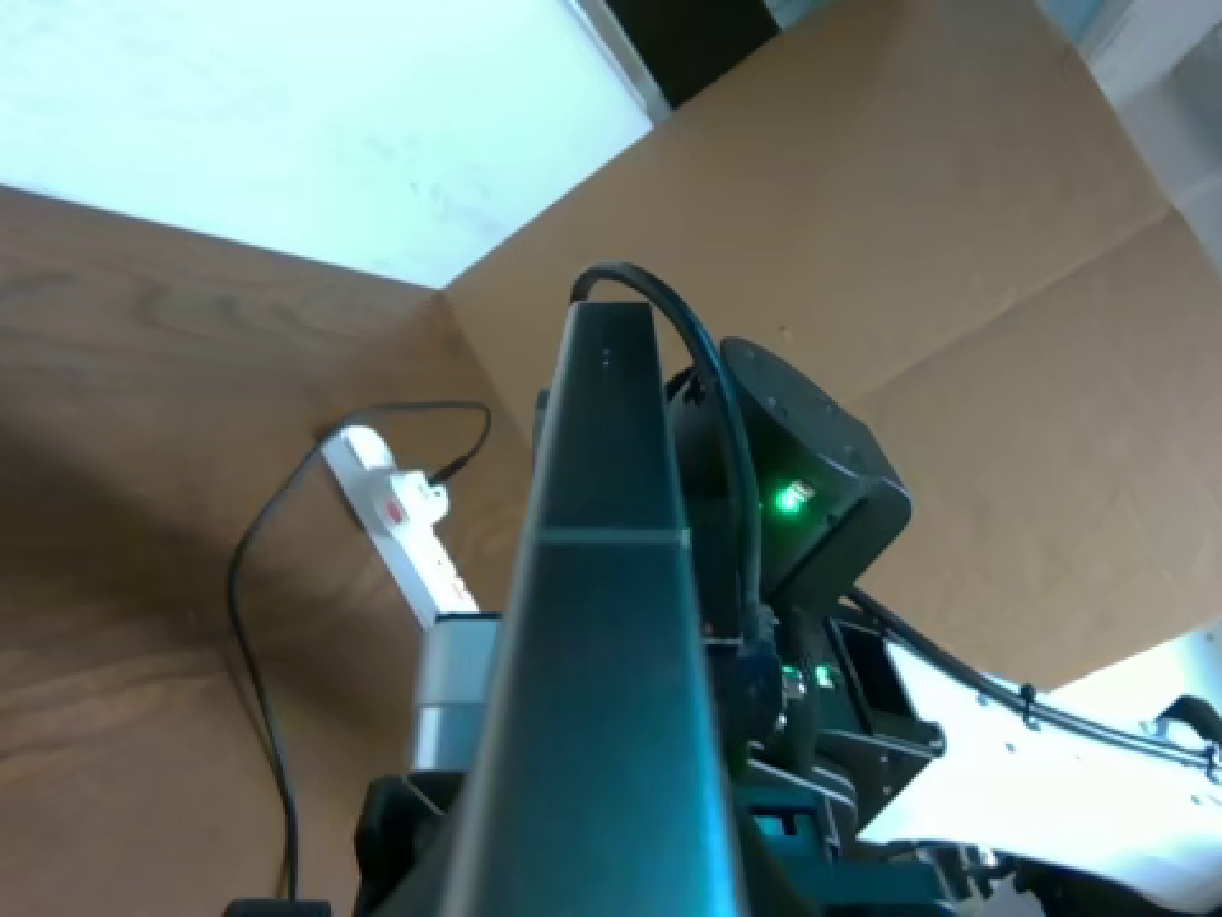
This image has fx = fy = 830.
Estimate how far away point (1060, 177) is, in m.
0.90
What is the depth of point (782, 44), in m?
0.98
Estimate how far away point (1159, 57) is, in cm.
289.7
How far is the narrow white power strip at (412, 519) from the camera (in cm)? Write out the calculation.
Actual size: about 6.8 cm
Edge pixels: (374, 542), (447, 499)
Size in pixels = sqrt((447 - 374)^2 + (542 - 499)^2) = 85 px
Depth = focal length * actual size / size in pixels = 830 * 6.8 / 85 = 66.4 cm
